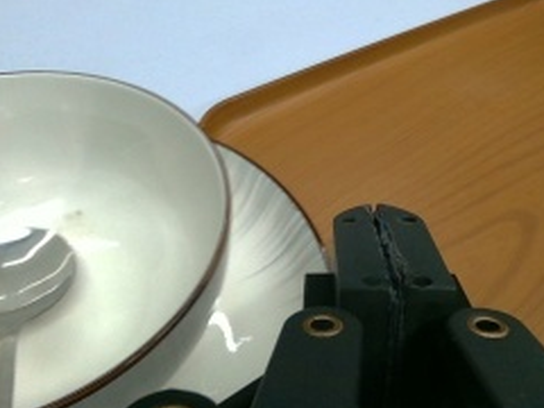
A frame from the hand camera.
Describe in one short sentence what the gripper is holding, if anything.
The gripper's jaws are closed and it isn't holding anything.

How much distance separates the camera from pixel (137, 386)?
11.2 cm

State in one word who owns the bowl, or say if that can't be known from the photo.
Unknown

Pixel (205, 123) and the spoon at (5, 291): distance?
11.6 cm

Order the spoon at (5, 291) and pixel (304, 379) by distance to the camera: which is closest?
pixel (304, 379)

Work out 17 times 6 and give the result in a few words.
One hundred and two

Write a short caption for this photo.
Tableware beside a robot gripper

